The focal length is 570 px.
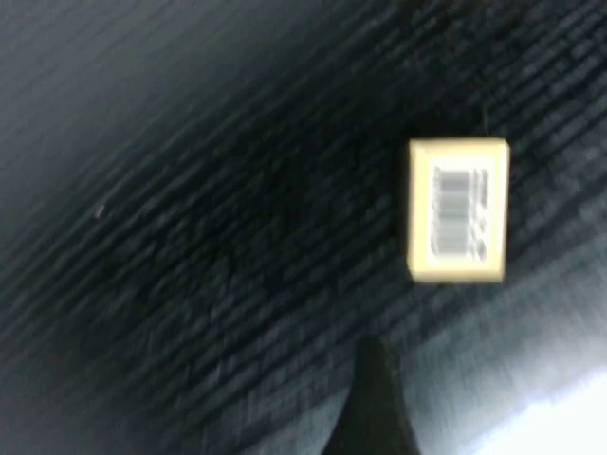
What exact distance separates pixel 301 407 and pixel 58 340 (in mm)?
76

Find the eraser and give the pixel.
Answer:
(458, 210)

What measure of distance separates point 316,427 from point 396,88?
0.099 metres

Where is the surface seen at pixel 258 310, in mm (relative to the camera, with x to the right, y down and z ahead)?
(-12, 22, 165)

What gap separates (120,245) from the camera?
0.549ft

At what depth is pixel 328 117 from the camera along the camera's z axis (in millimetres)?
155

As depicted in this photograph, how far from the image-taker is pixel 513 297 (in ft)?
0.512

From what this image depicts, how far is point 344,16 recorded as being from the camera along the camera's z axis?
15.5 cm

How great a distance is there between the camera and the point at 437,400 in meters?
0.163

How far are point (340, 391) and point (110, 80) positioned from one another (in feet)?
0.372

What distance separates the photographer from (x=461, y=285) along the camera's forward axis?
15.7 centimetres

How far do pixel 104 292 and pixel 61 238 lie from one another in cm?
2.1

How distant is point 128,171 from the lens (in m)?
0.166

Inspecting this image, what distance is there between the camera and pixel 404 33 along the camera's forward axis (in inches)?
5.92

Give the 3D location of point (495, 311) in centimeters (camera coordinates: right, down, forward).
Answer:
(5.3, 2.1, 15.7)
